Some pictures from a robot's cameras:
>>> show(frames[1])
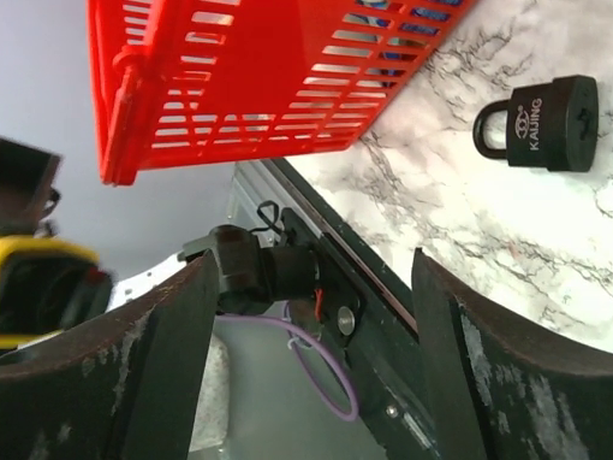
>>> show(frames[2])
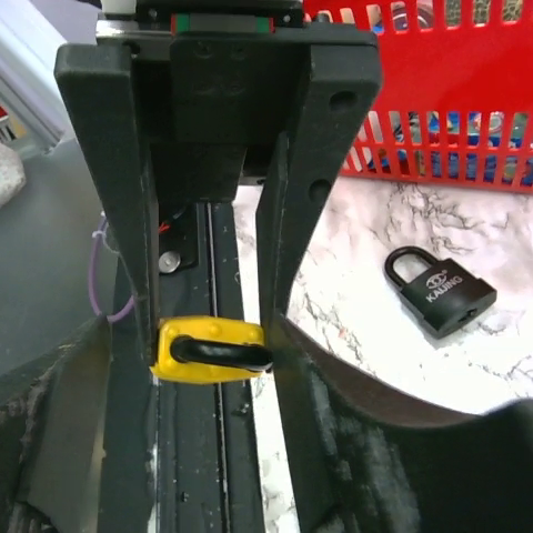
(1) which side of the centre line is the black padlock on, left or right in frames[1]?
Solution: right
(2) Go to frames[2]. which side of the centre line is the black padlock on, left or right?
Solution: right
